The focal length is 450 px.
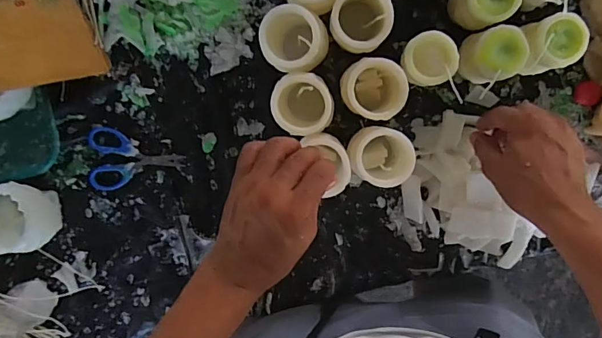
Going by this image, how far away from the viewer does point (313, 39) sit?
0.438 metres

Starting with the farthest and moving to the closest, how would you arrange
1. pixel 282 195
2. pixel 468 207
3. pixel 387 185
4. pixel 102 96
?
pixel 102 96
pixel 468 207
pixel 387 185
pixel 282 195

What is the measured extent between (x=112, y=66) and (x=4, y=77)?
0.110 metres

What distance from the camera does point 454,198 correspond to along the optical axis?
513 millimetres

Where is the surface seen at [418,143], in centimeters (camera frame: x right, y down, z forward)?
(14.6, -3.1, 55.4)

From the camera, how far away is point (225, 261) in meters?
0.380

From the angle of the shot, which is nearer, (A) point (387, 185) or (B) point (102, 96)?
(A) point (387, 185)

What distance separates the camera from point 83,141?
57.2cm

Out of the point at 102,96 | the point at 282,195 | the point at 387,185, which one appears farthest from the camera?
the point at 102,96

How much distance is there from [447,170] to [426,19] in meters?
0.185

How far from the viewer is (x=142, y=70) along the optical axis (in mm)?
553

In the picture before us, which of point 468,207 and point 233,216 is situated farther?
point 468,207

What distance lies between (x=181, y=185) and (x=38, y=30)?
229 millimetres

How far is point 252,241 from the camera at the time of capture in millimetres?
375

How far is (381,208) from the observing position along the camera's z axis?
0.571 meters

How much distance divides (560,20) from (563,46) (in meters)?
0.026

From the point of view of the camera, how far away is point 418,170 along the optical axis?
1.804 feet

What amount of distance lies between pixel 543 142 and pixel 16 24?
0.541 metres

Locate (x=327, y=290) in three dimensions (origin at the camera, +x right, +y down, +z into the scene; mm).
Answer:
(35, 157, 586)

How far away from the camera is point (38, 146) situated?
0.560 meters

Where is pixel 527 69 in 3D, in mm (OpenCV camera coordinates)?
(226, -99, 441)

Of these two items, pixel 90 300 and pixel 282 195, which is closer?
pixel 282 195

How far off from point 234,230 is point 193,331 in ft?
0.276
